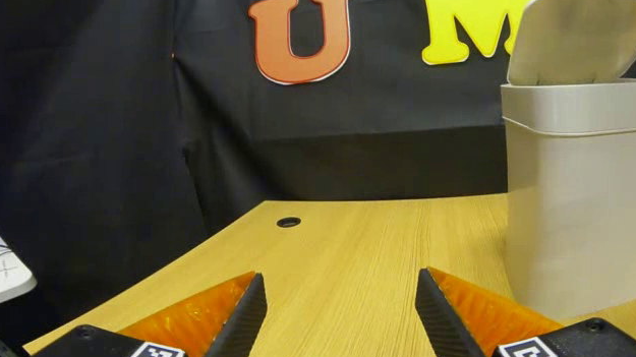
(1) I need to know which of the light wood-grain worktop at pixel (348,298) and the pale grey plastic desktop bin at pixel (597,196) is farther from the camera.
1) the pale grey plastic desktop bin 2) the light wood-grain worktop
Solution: 2
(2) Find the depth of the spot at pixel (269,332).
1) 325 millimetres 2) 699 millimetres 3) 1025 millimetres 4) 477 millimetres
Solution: 1
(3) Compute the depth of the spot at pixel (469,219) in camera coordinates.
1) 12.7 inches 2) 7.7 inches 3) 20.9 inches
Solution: 3
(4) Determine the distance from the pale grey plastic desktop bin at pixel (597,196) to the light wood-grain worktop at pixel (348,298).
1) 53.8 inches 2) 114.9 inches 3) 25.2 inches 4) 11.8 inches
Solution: 4
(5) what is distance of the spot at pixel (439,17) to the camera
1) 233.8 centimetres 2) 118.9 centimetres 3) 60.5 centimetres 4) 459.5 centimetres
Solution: 3
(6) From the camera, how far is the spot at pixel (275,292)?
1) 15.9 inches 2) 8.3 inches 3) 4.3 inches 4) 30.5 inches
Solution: 1
